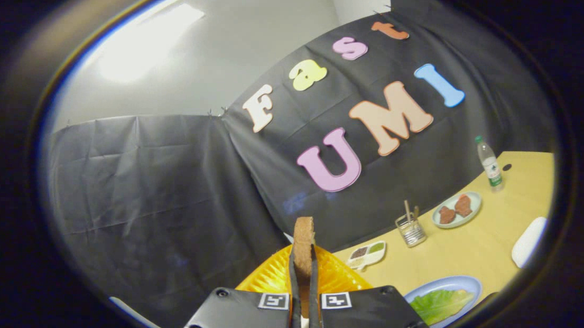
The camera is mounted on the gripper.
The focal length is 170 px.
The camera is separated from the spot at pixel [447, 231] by 34.3 cm.
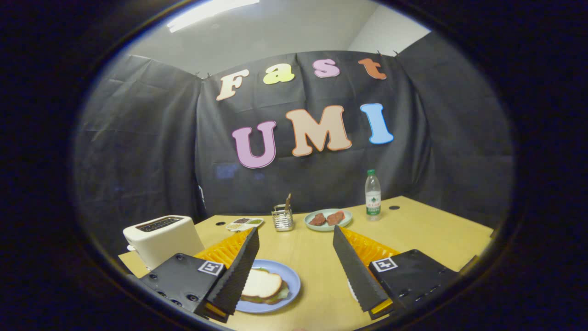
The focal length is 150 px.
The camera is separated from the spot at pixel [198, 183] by 94.7 cm.
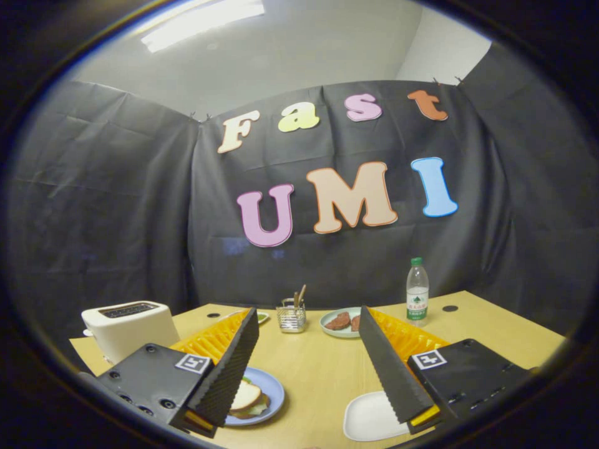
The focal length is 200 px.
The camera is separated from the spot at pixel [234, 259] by 99.0 cm.
